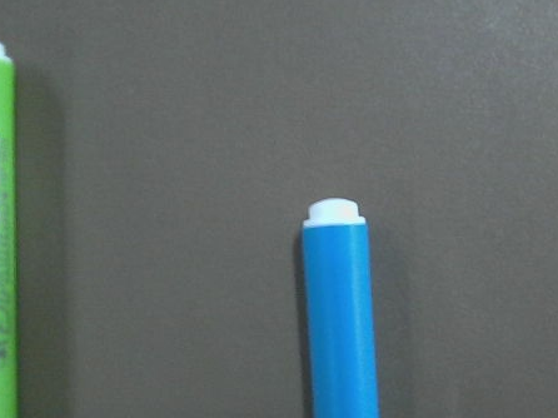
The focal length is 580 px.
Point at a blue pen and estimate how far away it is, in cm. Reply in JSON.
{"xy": [334, 230], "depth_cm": 13.7}
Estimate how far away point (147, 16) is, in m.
0.150
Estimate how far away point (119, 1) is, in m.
0.150
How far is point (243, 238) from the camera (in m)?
0.149
